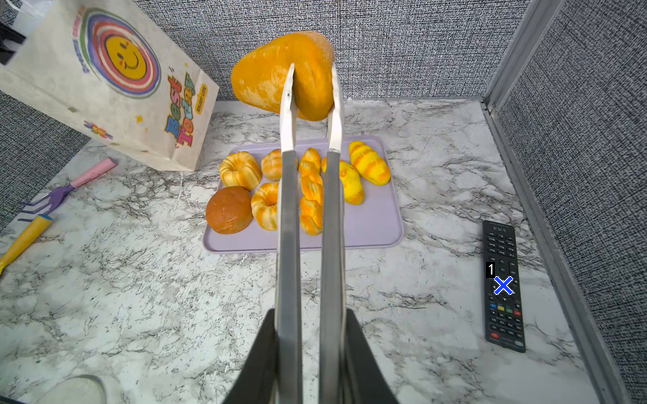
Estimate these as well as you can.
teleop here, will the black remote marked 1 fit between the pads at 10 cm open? yes
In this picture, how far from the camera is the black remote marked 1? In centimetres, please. 33.3 cm or so.
